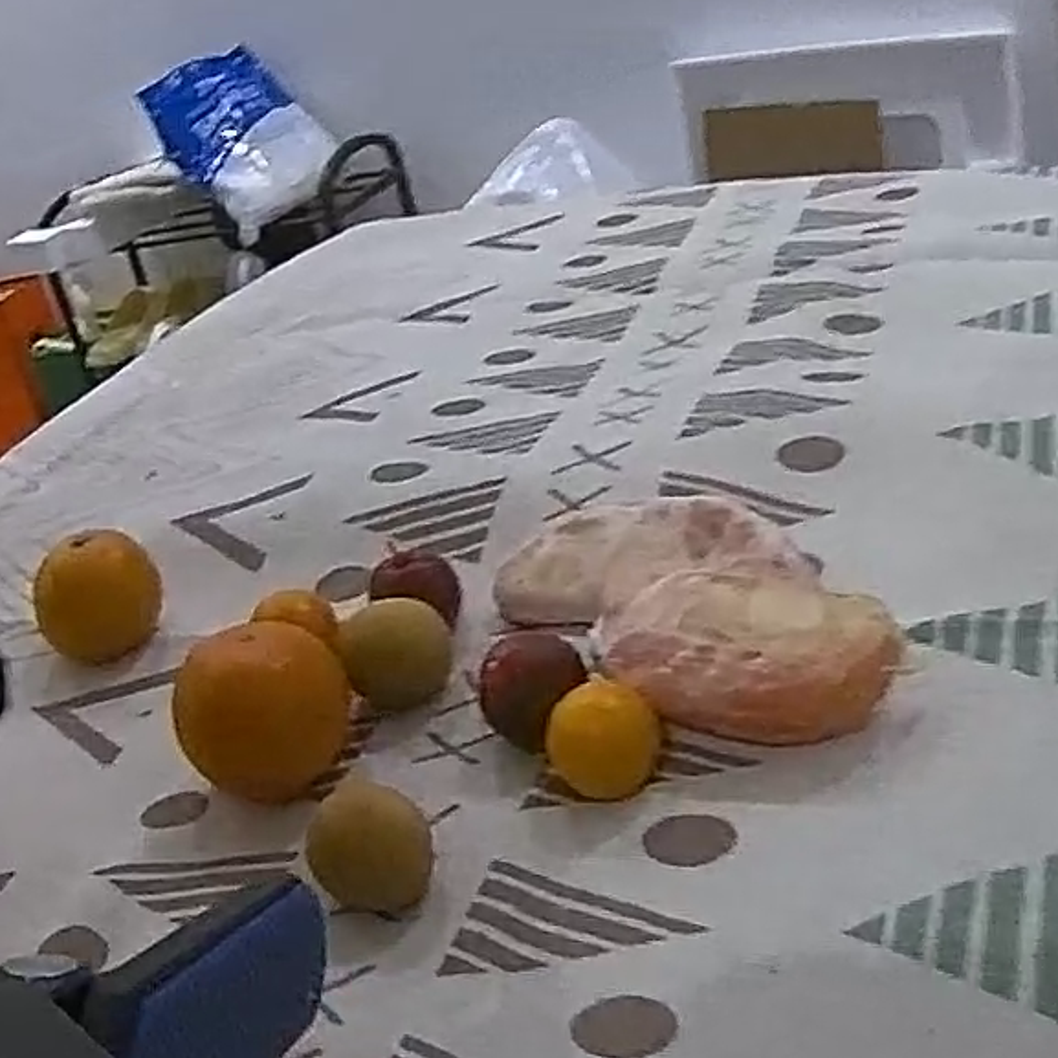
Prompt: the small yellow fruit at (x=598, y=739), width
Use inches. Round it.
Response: Approx. 1 inch.

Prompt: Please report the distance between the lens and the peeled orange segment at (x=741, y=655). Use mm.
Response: Approx. 283 millimetres.

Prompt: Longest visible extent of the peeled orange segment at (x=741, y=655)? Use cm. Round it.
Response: Approx. 6 centimetres.

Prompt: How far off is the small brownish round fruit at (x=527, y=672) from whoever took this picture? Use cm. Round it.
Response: Approx. 29 centimetres.

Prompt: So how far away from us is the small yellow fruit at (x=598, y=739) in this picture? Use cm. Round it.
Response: Approx. 28 centimetres.

